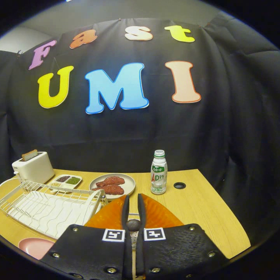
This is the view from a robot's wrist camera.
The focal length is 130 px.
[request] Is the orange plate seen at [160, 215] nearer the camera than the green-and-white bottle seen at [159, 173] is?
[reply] yes
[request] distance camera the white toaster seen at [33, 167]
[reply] 44.9 centimetres
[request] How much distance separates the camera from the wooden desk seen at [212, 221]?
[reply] 25.8 centimetres
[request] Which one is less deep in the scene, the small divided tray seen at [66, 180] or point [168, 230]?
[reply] point [168, 230]
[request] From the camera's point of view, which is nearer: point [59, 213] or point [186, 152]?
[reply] point [59, 213]
